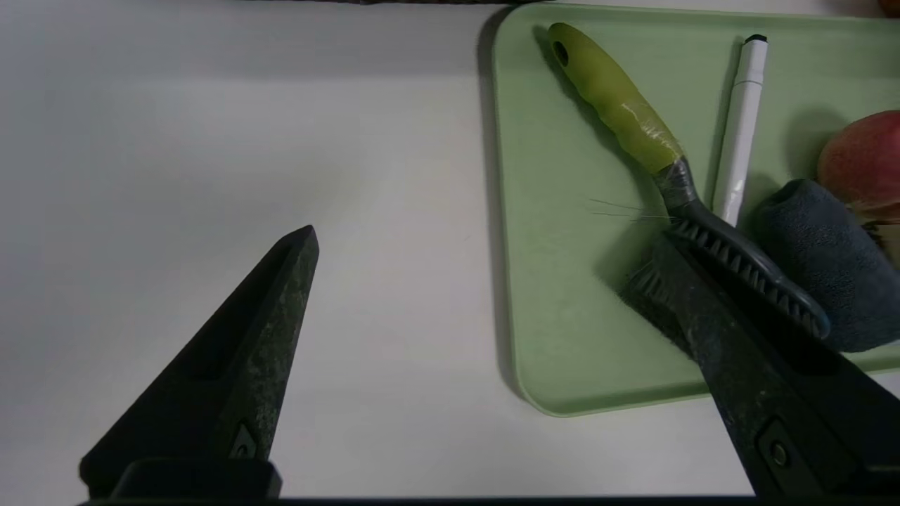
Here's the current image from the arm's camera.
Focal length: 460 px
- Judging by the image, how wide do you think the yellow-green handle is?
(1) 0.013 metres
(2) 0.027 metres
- (2) 0.027 metres
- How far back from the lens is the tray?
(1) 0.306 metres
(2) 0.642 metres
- (1) 0.306 metres
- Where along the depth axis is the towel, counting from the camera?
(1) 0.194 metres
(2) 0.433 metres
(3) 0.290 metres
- (3) 0.290 metres
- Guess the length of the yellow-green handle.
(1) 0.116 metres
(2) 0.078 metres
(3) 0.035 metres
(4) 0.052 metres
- (1) 0.116 metres
